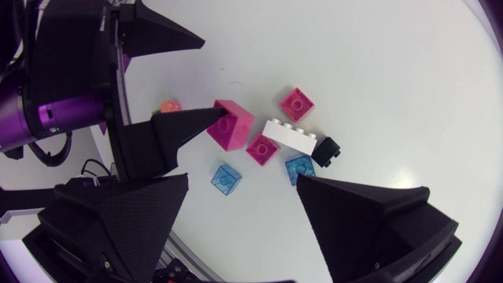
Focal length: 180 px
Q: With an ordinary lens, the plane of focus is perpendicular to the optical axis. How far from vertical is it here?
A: 69 degrees.
